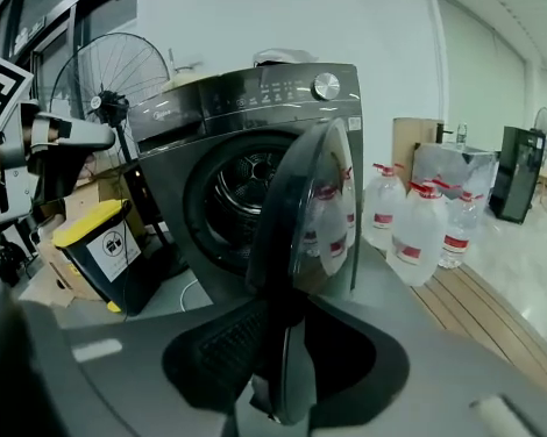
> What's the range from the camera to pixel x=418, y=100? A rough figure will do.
Approx. 0.96 m
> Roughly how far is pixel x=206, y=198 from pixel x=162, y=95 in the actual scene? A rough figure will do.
Approx. 0.28 m
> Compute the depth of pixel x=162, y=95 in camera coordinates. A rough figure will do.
Approx. 0.32 m
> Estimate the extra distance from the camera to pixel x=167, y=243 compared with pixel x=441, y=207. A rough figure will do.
Approx. 0.65 m
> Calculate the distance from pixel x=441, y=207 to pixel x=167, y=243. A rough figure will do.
Approx. 1.66 m
